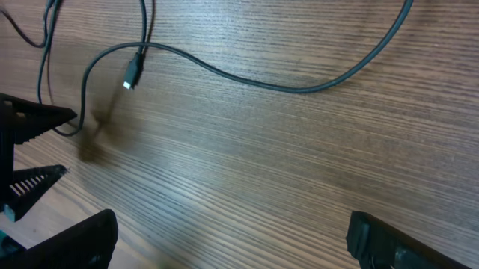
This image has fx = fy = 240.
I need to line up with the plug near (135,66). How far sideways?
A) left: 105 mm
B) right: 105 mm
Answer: A
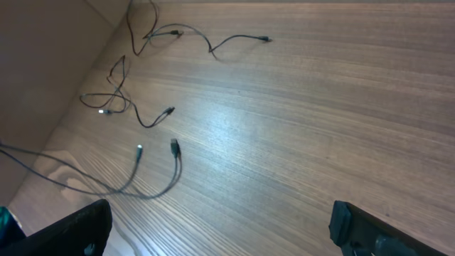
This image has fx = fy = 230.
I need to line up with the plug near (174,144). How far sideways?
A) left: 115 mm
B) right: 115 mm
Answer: A
